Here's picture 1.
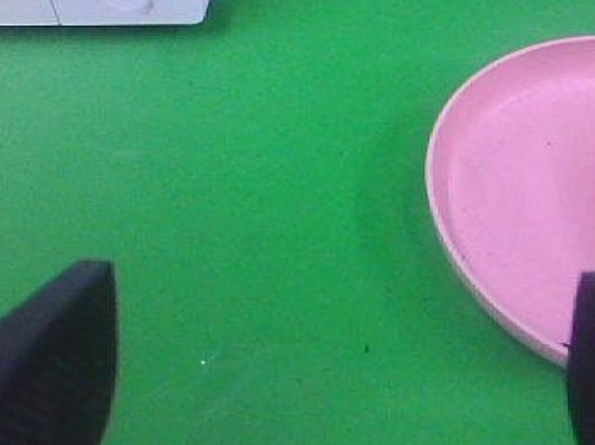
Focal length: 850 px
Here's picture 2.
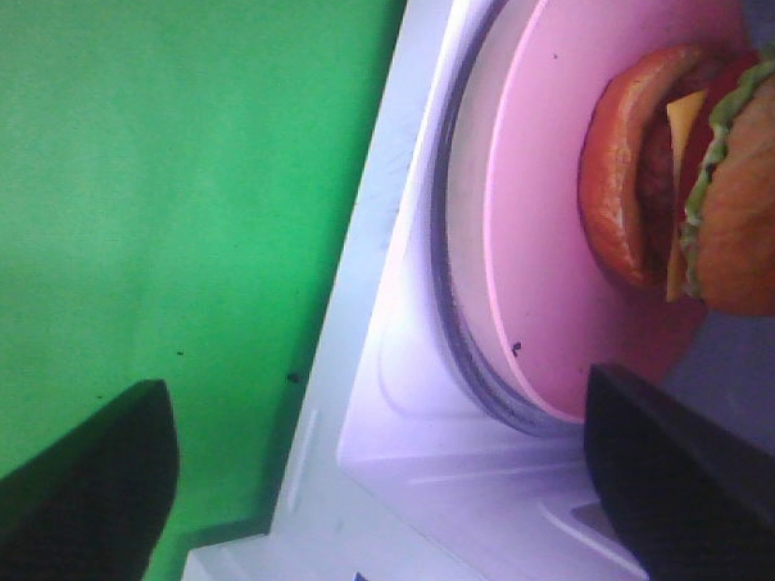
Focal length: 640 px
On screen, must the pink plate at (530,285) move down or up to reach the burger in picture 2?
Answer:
up
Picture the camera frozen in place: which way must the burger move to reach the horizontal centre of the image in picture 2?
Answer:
left
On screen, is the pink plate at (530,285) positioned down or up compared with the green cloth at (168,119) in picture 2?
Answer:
down
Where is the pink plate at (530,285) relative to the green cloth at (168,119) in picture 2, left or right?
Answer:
right
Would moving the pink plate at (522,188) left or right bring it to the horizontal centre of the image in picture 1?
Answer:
left
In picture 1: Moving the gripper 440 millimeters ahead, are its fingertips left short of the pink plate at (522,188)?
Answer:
no
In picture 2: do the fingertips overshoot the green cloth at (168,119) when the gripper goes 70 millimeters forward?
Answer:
no
